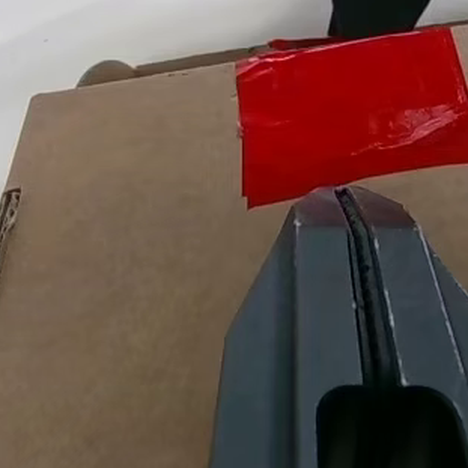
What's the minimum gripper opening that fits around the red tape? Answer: 4.7 cm wide.
